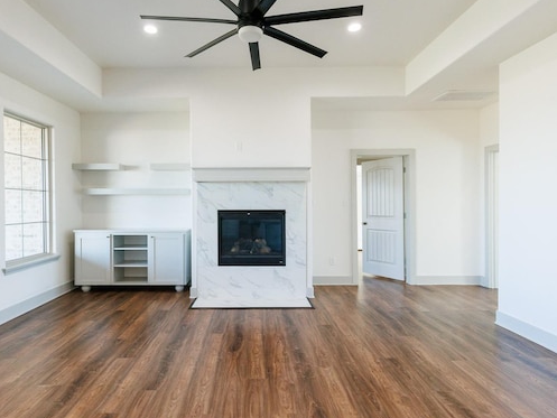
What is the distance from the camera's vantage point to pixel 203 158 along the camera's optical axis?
4.05m

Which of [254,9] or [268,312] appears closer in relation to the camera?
[254,9]

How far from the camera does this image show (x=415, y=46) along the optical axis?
3.75 m

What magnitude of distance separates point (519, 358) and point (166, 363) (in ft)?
9.14

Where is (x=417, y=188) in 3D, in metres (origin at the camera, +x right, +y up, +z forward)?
(2.06, 0.30, 5.02)

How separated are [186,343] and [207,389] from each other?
773mm

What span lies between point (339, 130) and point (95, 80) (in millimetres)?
3431

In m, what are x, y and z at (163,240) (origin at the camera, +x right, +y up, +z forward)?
(-1.62, -0.44, 4.32)

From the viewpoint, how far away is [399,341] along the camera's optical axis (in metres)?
2.97

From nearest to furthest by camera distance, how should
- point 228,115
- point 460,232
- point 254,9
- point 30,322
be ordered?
point 254,9 < point 30,322 < point 228,115 < point 460,232

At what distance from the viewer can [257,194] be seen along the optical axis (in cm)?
418

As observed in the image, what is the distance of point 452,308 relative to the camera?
3.93m

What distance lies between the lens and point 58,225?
409 cm

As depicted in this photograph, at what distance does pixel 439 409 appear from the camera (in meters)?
2.01

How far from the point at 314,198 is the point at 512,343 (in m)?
2.77

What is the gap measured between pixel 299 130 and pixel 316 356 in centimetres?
271

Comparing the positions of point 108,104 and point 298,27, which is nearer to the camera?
point 298,27

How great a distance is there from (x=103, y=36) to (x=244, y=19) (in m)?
2.04

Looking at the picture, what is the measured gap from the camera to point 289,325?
3290mm

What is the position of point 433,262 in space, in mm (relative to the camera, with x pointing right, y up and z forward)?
(2301, -811, 5064)

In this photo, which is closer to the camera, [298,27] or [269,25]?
[269,25]

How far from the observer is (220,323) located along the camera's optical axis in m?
3.30

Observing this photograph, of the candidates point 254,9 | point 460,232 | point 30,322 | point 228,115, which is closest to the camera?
point 254,9
